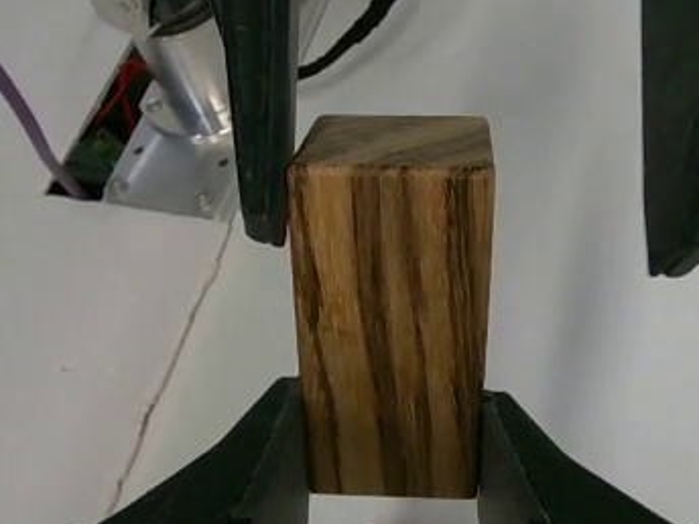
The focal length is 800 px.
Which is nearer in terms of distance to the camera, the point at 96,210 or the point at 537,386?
the point at 537,386

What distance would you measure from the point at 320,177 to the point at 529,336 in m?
0.317

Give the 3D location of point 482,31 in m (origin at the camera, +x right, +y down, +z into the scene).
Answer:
(0.088, -0.152, 0.531)

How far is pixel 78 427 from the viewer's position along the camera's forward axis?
0.428 meters

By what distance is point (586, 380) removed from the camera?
0.392 m

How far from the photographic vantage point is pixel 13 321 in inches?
18.57

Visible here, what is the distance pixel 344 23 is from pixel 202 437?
300mm

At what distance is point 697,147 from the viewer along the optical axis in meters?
0.112

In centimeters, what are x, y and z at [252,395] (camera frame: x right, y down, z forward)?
(-5.1, 7.0, 42.3)

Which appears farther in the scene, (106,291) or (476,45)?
(476,45)

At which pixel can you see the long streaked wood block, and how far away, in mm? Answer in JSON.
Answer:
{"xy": [393, 311], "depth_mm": 120}

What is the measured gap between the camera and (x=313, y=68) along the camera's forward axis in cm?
50.3

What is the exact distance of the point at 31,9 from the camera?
0.623 m

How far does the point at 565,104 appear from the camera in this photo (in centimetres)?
48.6

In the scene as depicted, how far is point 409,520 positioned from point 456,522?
22 millimetres

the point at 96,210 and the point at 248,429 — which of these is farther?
the point at 96,210

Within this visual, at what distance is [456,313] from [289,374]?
314mm

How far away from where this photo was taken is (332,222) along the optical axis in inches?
4.56
